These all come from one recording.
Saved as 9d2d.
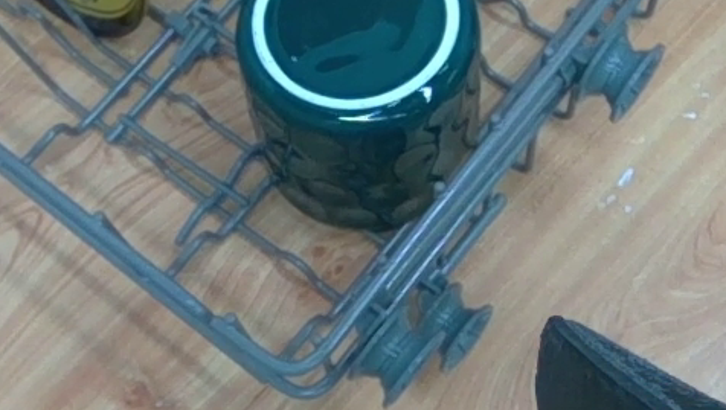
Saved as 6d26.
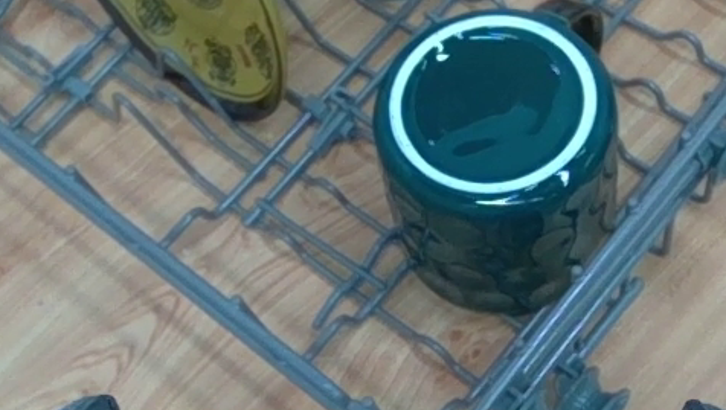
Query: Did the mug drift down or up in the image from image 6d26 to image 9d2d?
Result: Up
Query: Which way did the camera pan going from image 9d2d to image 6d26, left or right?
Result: Left
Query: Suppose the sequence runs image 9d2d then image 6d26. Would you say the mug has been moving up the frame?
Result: No
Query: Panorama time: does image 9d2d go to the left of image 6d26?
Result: No
